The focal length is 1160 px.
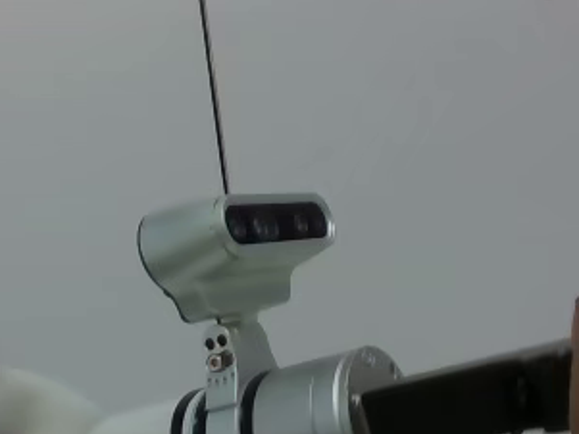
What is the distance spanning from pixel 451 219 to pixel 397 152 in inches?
2.43

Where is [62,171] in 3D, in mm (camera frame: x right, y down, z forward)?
(-158, -32, 805)

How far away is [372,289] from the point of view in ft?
2.731

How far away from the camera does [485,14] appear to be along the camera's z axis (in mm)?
843

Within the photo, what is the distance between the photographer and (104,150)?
0.809 metres

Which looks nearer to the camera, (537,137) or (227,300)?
(227,300)

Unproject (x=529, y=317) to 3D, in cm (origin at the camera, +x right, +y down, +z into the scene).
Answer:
(17.2, 7.3, 84.7)

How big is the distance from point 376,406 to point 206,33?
42.4 cm

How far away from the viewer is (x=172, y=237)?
1.603ft

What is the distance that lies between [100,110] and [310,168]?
0.500 feet

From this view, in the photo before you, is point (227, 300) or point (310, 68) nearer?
point (227, 300)

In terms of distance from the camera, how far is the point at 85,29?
80.7cm

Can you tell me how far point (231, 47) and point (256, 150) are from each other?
7.4 centimetres

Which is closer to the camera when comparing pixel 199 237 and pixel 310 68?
pixel 199 237

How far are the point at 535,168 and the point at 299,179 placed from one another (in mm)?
170

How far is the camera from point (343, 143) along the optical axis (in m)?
0.829

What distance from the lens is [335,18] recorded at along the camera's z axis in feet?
2.719

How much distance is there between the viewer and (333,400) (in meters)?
0.461

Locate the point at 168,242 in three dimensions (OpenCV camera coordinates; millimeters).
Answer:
(-51, 11, 489)

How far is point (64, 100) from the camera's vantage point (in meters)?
0.805
